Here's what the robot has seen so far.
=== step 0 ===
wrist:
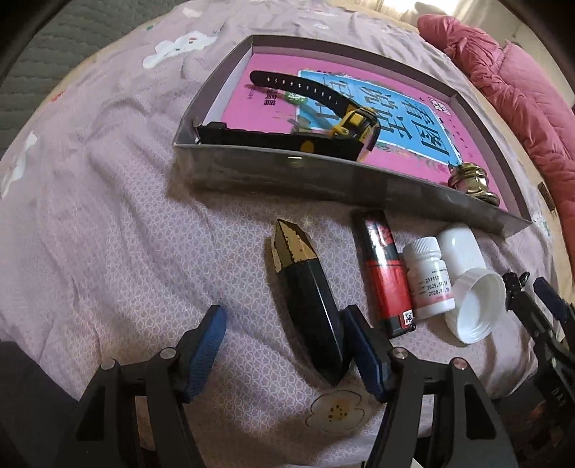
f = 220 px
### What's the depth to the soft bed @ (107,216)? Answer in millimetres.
109

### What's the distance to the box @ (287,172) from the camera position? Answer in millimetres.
107

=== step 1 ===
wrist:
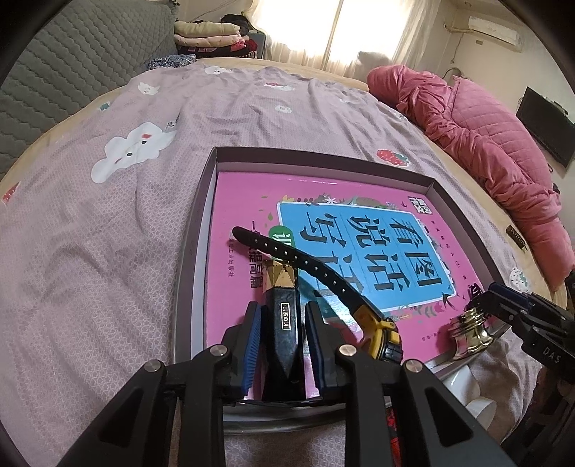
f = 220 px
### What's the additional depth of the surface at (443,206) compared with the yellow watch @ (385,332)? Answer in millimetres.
148

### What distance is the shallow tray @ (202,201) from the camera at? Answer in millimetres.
155

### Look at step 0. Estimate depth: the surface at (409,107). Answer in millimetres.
176

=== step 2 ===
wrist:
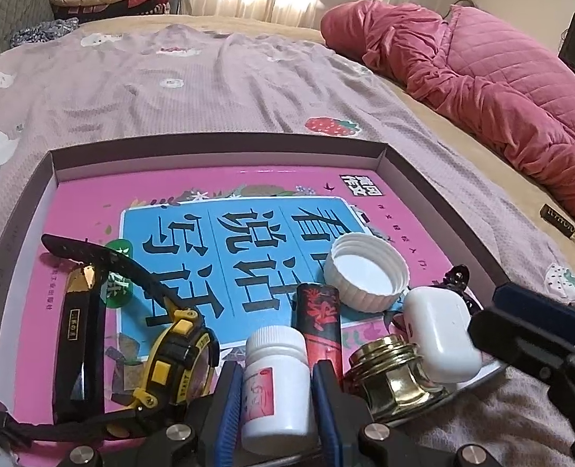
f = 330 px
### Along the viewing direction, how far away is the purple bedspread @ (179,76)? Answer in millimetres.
427

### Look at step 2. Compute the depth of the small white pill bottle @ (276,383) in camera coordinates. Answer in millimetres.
99

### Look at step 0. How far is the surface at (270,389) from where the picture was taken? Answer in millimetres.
92

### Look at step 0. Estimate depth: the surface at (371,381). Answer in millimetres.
69

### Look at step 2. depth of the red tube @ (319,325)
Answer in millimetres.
149

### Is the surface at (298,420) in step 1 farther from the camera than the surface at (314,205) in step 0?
nope

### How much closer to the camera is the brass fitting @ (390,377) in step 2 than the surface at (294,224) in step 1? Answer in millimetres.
74

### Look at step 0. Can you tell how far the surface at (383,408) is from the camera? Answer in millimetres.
91

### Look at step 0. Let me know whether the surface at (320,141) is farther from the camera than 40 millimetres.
yep

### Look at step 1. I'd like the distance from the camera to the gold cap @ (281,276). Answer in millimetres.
126

